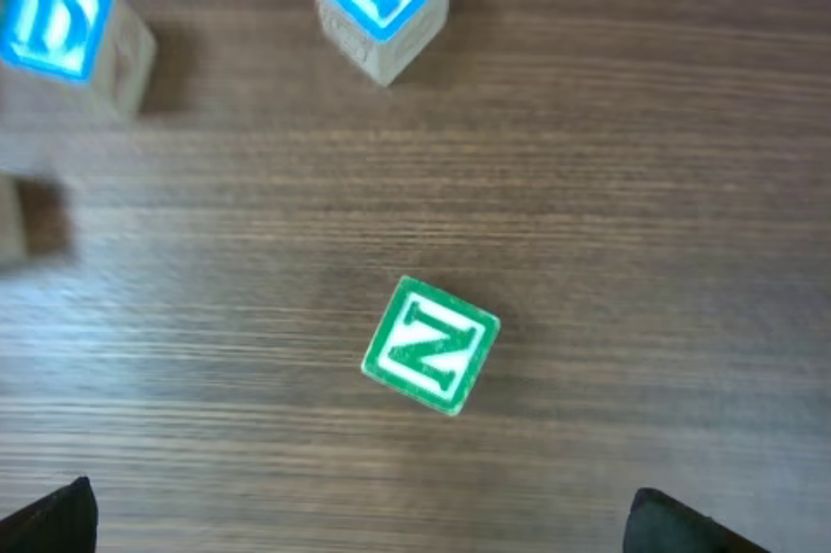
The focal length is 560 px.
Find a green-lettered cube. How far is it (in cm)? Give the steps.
Position in the image: (437, 334)
Endpoints: (407, 395), (454, 297)
Span in pixels = √((454 - 407)² + (395 - 297)²) = 109 px
Physical span ≈ 2.9 cm
Distance from the camera = focal length × physical span / span in pixels = 560 × 2.9 / 109 = 14.9 cm
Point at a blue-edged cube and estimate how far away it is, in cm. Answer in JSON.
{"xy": [80, 42], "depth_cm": 16.0}
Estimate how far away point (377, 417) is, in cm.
18.3
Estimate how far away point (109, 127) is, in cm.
19.1
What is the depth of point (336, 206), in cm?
18.6
